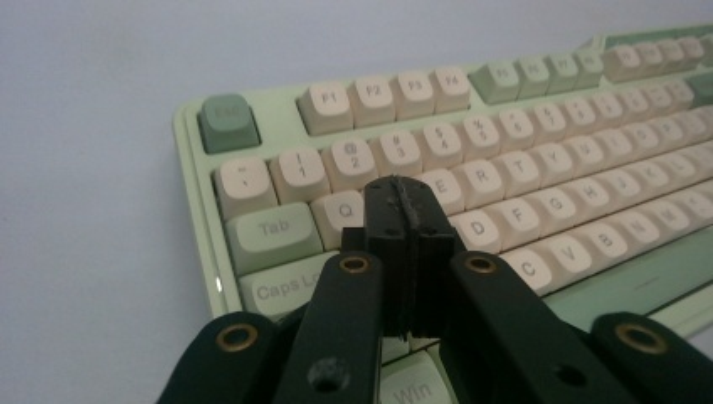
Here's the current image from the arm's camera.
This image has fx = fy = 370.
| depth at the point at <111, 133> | 161mm |
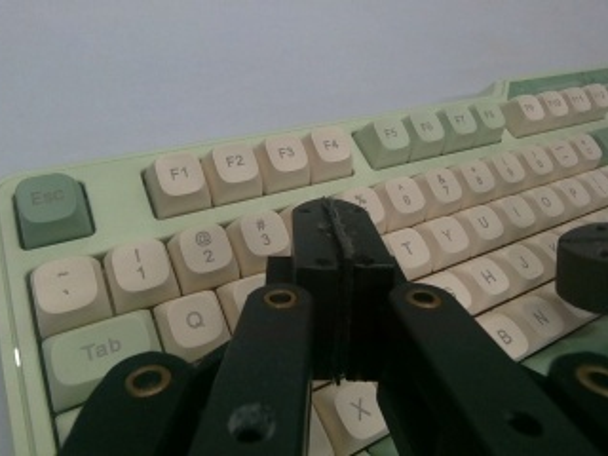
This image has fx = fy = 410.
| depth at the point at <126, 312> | 111mm |
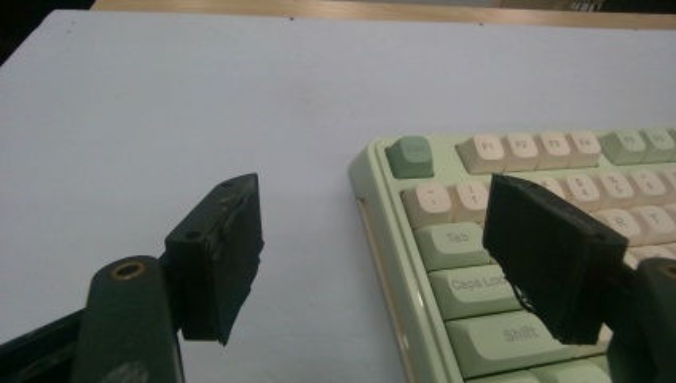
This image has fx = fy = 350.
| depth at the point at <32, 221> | 160mm |
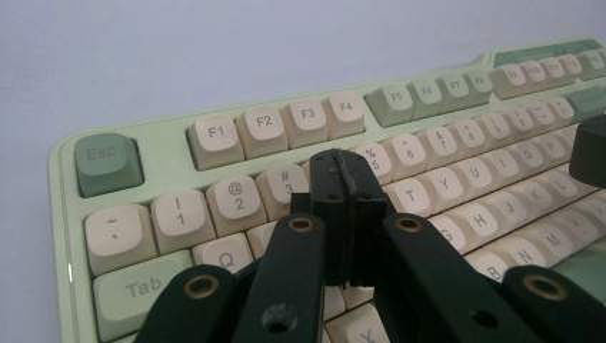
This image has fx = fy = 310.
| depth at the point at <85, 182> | 99mm |
